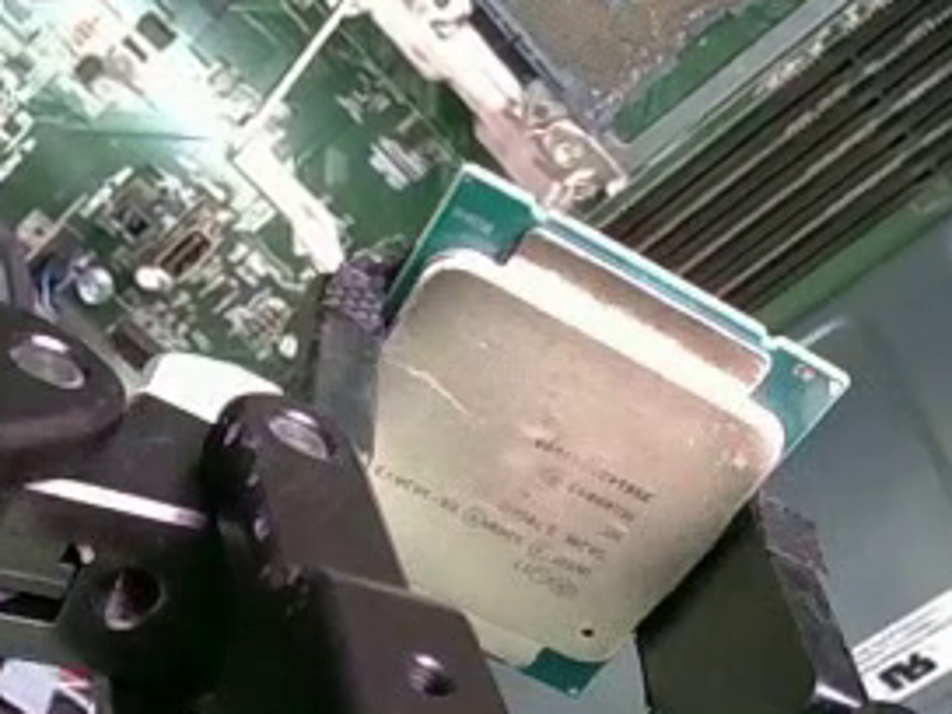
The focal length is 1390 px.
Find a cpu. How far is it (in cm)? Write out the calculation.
Location: (575, 484)
Opposite edges: (380, 347), (717, 541)
Size in pixels = sqrt((717 - 380)^2 + (541 - 347)^2) = 389 px
Real size ≈ 4.3 cm
Depth = focal length * real size / size in pixels = 1390 * 4.3 / 389 = 15.4 cm
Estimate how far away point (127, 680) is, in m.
0.11
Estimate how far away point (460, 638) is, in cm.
9.5
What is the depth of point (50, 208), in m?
0.30
